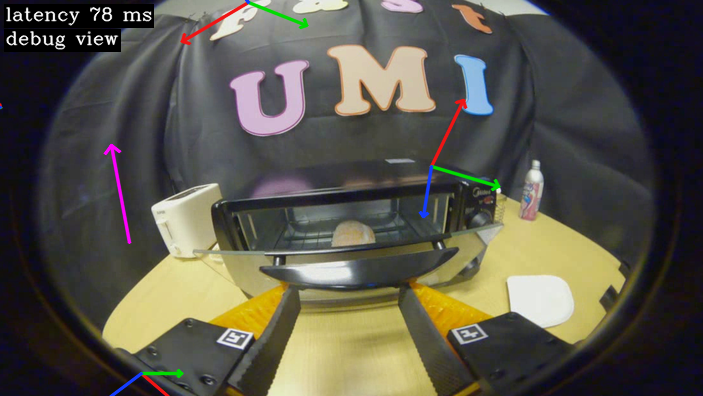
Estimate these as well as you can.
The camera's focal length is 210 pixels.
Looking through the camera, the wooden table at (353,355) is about 183 mm away.
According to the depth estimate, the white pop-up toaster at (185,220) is 371 mm from the camera.
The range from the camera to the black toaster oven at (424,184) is 206 mm.
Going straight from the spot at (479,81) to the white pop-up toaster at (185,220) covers 1105 mm.
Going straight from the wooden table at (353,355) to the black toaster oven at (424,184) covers 245 mm.
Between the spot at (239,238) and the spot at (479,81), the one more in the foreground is the spot at (239,238).
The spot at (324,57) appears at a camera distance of 572 mm.
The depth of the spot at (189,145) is 636 mm.
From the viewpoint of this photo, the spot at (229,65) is 556 mm away.
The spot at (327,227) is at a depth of 437 mm.
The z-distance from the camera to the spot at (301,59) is 570 mm.
